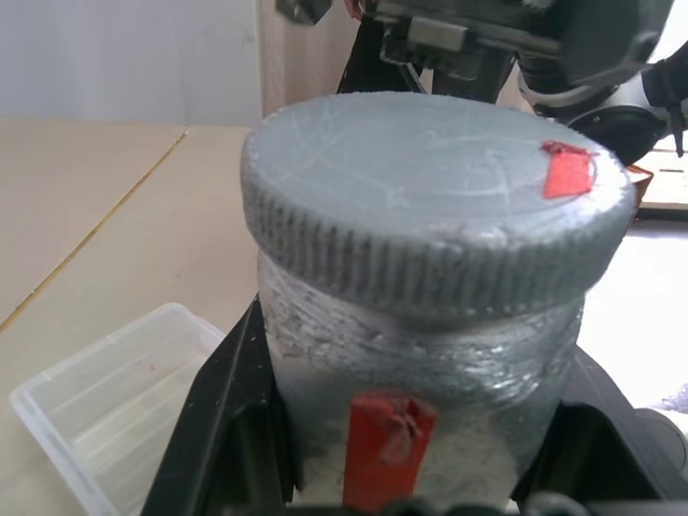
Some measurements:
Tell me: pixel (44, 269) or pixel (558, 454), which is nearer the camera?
pixel (558, 454)

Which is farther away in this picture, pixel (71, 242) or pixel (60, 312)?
pixel (71, 242)

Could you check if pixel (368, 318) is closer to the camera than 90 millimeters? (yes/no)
Yes

